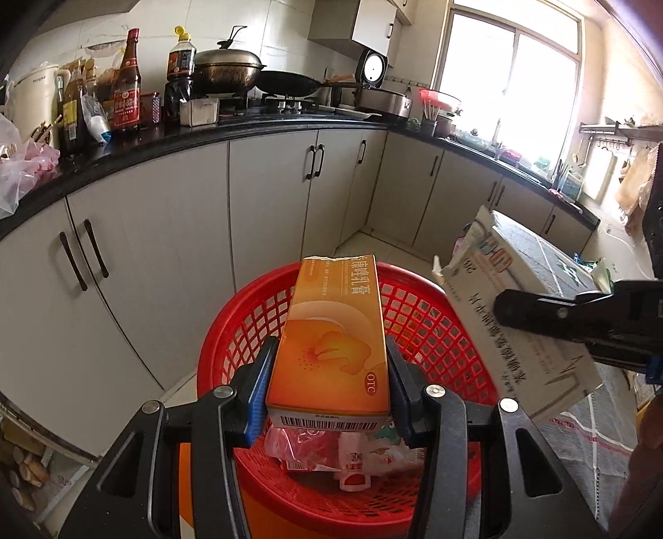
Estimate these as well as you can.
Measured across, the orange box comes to 5 cm.
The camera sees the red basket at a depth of 22 cm.
